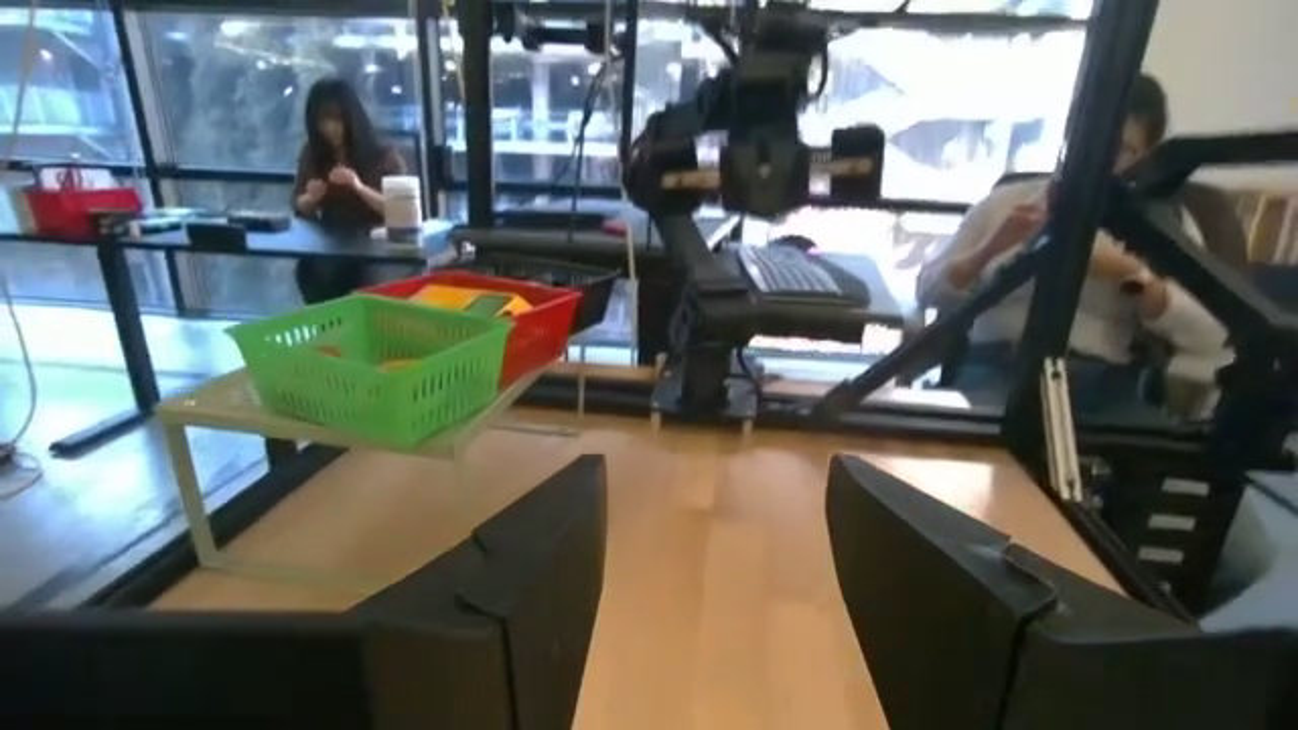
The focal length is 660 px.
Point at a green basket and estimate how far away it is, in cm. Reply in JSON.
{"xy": [313, 351], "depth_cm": 39.7}
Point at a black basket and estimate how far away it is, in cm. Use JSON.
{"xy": [520, 264], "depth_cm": 114.4}
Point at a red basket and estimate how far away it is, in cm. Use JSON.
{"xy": [538, 335], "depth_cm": 51.8}
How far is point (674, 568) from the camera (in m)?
0.523
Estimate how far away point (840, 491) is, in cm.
9.9
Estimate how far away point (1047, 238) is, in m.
0.674
